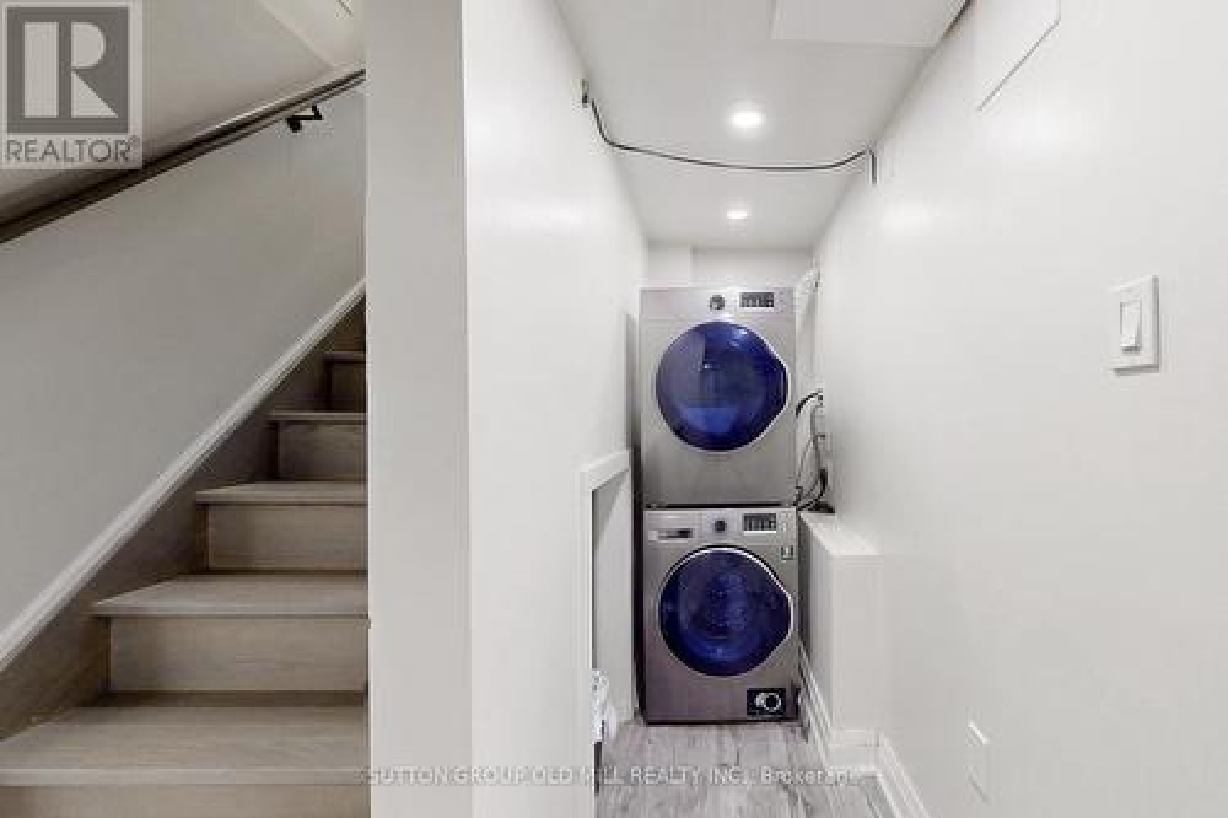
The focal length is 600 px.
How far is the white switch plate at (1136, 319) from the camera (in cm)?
90.1
